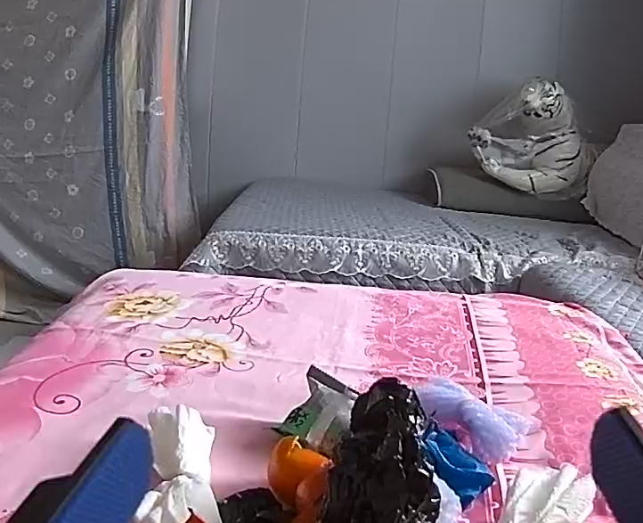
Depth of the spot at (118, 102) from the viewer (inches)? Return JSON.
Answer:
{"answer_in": 73.1}
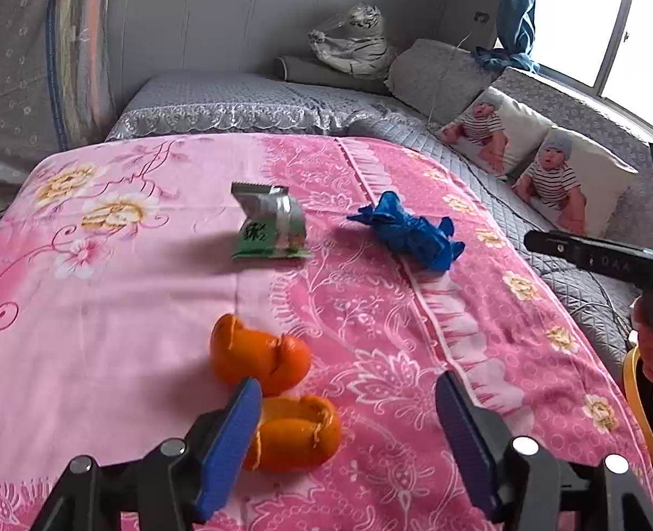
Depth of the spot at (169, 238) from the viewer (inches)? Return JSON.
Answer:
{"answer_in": 12.1}
